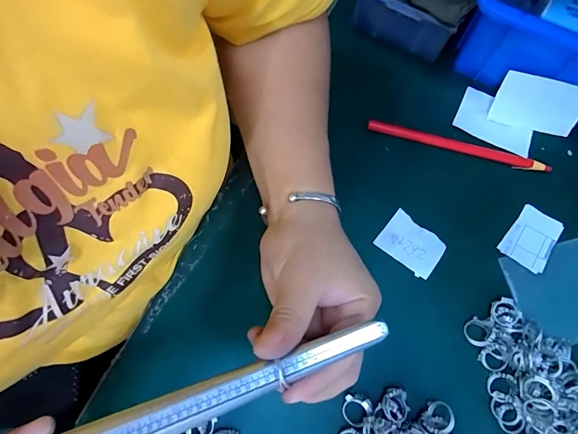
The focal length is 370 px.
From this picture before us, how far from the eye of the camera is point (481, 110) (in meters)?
0.349

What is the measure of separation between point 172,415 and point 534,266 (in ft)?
0.964

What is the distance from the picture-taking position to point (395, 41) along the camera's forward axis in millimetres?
356

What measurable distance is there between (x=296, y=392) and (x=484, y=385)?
0.182 meters

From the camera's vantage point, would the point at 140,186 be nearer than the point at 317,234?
Yes

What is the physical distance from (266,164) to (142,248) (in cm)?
9.6

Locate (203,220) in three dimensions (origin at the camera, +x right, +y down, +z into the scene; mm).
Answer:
(-72, 3, 319)

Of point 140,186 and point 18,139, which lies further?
point 140,186

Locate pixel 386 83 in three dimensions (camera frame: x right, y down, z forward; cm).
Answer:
(9.5, -13.0, 35.6)

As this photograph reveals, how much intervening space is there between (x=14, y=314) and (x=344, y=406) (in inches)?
8.62

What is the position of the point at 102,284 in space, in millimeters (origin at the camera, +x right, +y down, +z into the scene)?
(-106, 38, 214)

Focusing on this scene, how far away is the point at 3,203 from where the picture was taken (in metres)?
0.154

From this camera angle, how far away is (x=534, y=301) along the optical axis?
296 millimetres

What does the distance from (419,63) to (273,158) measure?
0.212 meters

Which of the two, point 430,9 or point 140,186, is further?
point 430,9

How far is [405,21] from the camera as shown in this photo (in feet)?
1.063

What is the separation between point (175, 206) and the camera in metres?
0.206

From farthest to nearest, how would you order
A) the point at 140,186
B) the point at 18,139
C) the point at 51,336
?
the point at 51,336 > the point at 140,186 > the point at 18,139

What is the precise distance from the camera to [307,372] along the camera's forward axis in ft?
0.609

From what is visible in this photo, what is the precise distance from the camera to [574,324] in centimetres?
29.4

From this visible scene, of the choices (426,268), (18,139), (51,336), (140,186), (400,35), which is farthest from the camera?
(400,35)

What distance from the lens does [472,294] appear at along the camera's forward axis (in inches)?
11.83

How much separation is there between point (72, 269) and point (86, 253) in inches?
0.47
